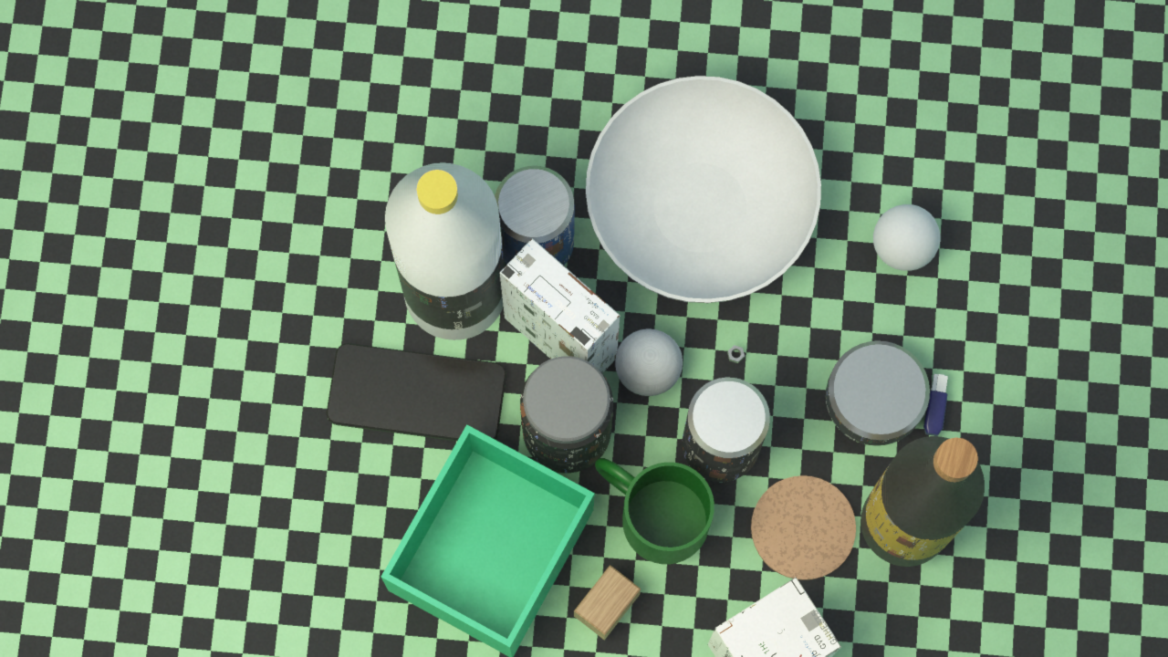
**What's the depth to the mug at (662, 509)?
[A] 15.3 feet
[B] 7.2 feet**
[B]

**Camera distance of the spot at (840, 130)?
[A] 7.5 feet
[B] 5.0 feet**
[A]

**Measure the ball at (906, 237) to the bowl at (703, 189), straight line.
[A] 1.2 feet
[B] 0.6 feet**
[B]

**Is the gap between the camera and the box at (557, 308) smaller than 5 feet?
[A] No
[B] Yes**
[A]

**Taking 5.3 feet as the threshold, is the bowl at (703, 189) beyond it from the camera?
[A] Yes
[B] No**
[A]

